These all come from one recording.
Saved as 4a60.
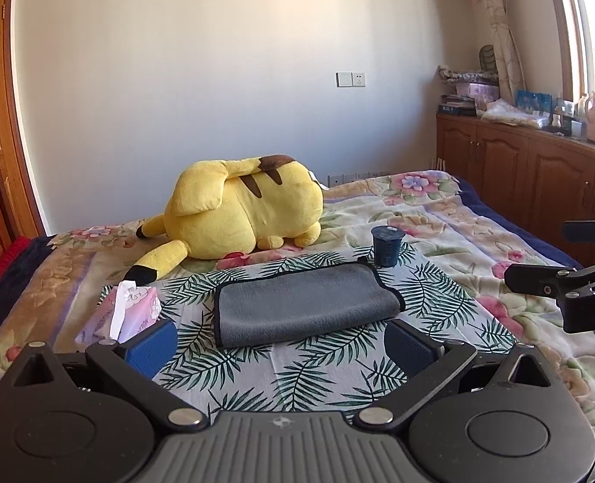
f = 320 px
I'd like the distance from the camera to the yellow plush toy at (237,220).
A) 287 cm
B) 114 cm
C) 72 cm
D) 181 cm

C

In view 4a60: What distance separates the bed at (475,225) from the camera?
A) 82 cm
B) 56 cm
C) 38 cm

A

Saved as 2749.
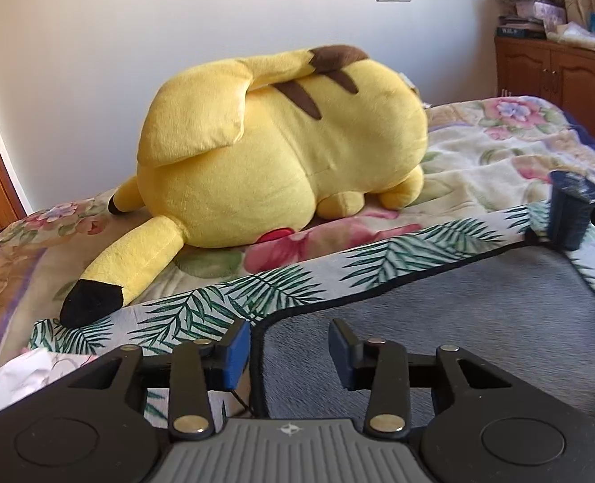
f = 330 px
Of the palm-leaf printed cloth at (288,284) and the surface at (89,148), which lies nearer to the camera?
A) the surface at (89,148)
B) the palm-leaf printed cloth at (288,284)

B

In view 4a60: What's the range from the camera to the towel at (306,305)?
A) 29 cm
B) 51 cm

B

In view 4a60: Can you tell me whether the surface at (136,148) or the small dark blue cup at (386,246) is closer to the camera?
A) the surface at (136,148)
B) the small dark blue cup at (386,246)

B

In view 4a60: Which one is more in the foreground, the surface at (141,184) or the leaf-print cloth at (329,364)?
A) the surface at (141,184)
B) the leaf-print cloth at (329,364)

B

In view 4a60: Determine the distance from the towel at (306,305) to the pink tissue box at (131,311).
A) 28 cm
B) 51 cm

A

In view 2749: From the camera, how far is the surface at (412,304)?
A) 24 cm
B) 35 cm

A

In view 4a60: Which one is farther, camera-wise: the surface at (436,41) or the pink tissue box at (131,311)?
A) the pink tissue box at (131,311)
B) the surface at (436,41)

B

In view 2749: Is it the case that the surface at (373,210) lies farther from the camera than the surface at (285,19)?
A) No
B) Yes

A

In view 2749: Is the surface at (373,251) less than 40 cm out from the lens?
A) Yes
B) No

A

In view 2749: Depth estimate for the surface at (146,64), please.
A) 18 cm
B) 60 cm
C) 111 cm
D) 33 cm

C

